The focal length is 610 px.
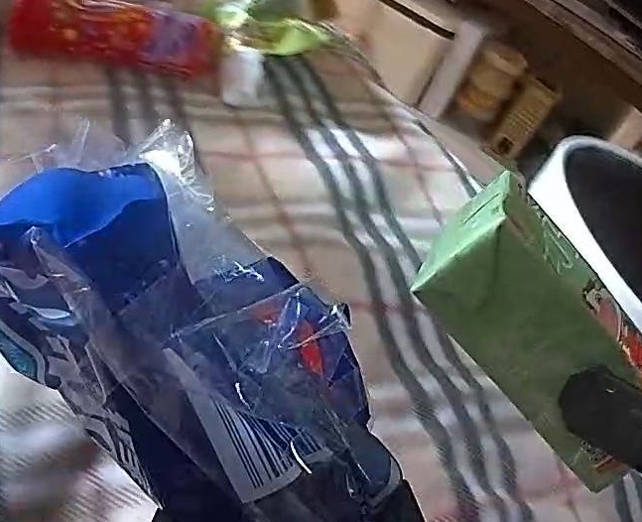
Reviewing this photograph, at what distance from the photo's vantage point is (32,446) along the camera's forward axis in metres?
0.13

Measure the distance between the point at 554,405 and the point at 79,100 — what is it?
0.668 ft

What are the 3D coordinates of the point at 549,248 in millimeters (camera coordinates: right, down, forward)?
(60, -4, 154)

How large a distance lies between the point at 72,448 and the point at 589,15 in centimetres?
124.7

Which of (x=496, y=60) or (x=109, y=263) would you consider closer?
(x=109, y=263)

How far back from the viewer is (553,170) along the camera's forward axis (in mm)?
307

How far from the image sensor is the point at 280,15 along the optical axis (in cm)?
30.5

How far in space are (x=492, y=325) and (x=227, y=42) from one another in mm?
193

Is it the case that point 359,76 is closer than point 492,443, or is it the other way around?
point 492,443

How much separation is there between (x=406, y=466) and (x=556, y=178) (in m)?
0.19

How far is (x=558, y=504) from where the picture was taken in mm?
184

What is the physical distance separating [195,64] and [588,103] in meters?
1.21

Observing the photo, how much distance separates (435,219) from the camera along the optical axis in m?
0.26

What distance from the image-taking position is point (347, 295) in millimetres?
206

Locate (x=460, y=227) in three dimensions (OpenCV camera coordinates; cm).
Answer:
(3.7, -0.9, 16.0)

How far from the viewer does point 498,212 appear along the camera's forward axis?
0.473 feet

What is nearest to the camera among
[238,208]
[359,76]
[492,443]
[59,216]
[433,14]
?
[59,216]

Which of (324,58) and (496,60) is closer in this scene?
(324,58)

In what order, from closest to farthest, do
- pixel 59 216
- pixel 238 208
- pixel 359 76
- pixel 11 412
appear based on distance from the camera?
pixel 59 216
pixel 11 412
pixel 238 208
pixel 359 76

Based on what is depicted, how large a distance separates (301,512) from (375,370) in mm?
105

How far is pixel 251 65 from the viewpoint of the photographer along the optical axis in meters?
0.27

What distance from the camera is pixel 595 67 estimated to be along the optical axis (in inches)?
39.63

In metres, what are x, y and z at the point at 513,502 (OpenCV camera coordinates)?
(0.063, 0.075, 0.178)
